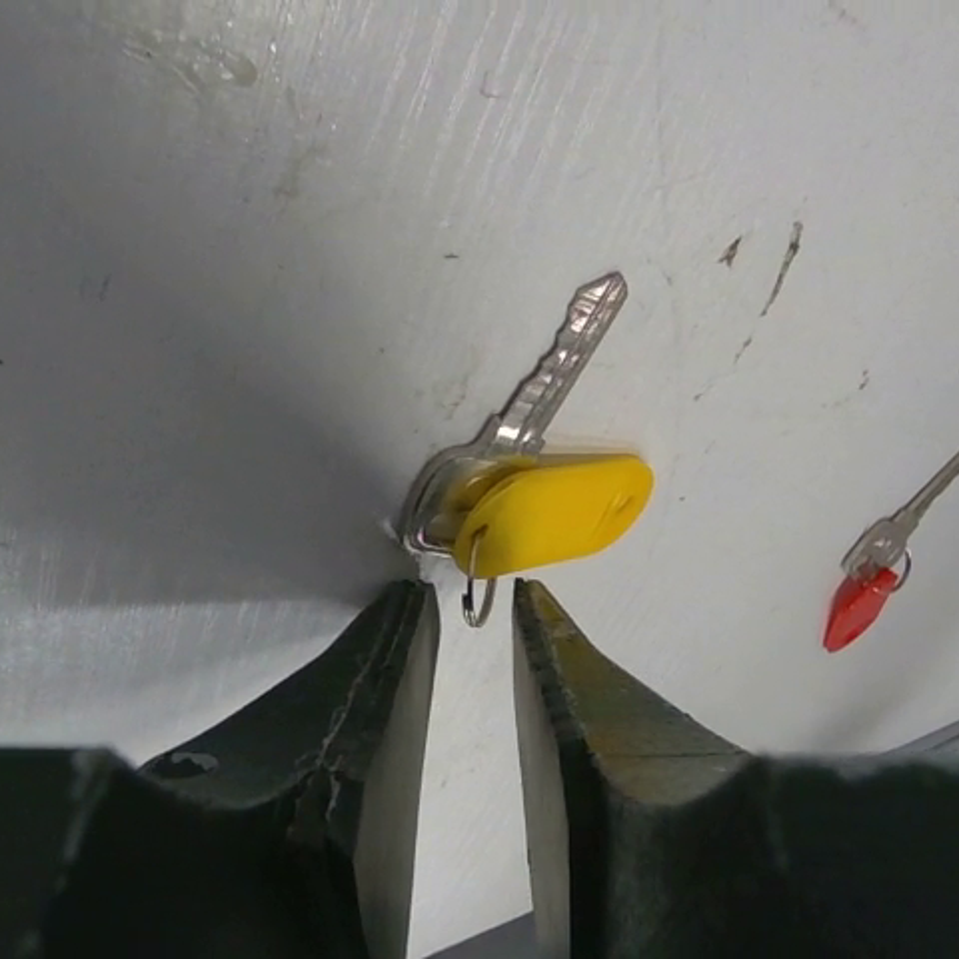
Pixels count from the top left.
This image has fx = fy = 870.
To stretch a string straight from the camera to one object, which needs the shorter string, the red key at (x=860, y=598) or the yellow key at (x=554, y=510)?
the yellow key
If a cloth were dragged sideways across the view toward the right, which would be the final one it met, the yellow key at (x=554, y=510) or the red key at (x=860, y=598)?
the red key
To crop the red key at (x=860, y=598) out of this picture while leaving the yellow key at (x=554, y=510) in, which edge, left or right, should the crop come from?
right
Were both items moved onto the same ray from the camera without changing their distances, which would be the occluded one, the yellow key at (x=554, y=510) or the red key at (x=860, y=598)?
the red key
